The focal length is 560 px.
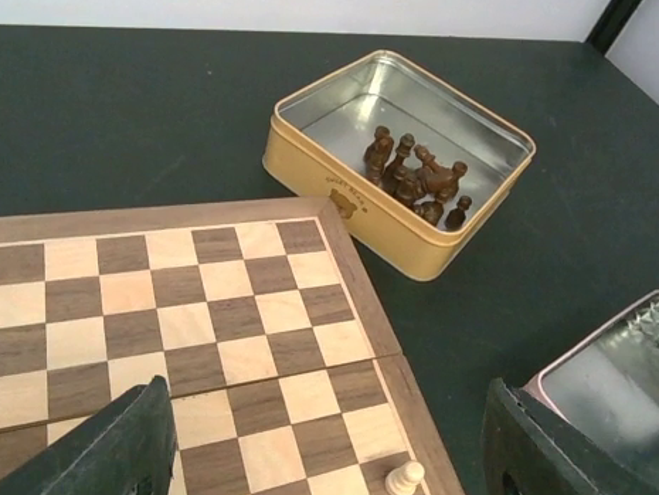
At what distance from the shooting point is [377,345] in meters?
0.360

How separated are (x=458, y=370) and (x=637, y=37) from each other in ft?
2.283

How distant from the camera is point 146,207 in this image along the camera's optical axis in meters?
0.387

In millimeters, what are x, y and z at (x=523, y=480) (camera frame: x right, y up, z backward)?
(27, -32, -78)

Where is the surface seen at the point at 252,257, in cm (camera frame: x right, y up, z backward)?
(-5.2, -0.7, -38.1)

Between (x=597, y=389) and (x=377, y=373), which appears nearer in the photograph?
(x=377, y=373)

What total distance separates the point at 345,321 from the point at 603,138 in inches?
18.23

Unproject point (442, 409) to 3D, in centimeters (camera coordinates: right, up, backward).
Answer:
(7.5, -10.6, -37.0)

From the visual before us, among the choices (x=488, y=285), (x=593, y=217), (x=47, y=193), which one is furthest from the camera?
(x=593, y=217)

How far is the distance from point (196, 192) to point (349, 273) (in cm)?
14.3

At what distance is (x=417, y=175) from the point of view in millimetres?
490

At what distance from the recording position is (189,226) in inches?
15.17

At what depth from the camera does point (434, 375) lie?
0.385 metres

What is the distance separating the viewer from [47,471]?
63 millimetres

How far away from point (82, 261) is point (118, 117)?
18.0 cm

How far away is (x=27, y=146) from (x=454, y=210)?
1.155 ft

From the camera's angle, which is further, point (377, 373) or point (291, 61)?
point (291, 61)

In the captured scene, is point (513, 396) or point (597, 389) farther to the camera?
point (597, 389)

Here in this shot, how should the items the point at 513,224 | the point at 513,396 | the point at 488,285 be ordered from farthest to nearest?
the point at 513,224 → the point at 488,285 → the point at 513,396

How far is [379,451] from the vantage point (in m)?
0.315

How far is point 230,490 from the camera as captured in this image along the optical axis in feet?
0.929

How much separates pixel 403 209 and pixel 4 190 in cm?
28.8

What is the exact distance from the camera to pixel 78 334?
1.034 ft
